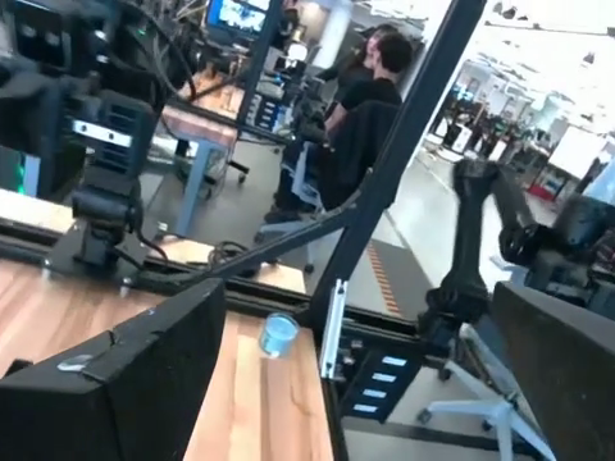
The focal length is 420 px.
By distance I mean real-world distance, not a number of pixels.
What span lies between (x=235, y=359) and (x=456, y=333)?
42.8 cm

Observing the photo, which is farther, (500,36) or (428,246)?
(500,36)

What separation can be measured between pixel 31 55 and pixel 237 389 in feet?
1.411

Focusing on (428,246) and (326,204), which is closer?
(326,204)

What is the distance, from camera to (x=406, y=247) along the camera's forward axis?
137.92 inches

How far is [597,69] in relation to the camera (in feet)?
13.690

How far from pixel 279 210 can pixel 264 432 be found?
2.426 meters

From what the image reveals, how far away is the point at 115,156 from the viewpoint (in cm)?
34.4

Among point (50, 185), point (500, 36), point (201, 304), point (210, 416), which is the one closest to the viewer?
point (201, 304)

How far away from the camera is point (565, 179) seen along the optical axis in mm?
4536

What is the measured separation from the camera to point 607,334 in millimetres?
72

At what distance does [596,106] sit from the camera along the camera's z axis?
430.0 centimetres

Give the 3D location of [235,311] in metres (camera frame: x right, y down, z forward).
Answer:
(-0.119, 0.134, 0.689)

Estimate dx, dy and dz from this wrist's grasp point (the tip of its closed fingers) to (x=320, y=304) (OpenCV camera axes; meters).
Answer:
(0.009, 0.104, 0.587)

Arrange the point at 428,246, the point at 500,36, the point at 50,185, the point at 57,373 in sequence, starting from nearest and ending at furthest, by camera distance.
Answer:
1. the point at 57,373
2. the point at 50,185
3. the point at 428,246
4. the point at 500,36

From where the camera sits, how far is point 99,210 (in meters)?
0.567

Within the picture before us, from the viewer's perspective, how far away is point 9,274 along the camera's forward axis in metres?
0.582

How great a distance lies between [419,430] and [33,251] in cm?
171.5

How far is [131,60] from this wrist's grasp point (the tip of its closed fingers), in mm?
384

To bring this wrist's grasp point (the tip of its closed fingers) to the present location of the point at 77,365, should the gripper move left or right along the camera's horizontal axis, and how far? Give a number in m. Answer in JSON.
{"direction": "left", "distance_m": 0.050}

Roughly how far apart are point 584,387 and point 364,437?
1.795m

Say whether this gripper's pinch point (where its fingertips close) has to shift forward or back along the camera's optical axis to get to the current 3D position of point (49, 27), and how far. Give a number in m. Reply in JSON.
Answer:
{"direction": "forward", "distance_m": 0.206}

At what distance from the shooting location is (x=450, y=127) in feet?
16.475

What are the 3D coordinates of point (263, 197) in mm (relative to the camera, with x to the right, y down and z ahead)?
(-345, -257, 3296)

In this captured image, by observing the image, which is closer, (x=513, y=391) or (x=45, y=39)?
(x=45, y=39)

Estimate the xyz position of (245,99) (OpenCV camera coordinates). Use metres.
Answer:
(-0.250, -0.531, 1.692)

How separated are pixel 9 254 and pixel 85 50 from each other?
0.404 m
